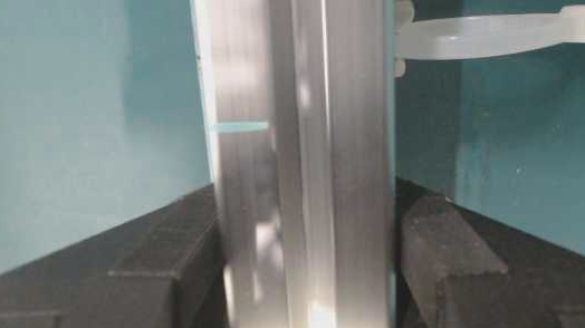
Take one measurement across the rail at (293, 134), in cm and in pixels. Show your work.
True size ~ 3.0 cm
Edges: (207, 136), (391, 133)
Size in pixels = sqrt((391 - 207)**2 + (136 - 133)**2) = 184 px
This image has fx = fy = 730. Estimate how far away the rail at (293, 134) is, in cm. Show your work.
Depth = focal length * true size / size in pixels = 730 * 3.0 / 184 = 11.9 cm
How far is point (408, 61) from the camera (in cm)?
17.5
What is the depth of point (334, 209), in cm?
12.0
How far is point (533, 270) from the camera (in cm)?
9.1
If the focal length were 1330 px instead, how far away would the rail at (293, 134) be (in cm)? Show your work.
Depth = focal length * true size / size in pixels = 1330 * 3.0 / 184 = 21.7 cm
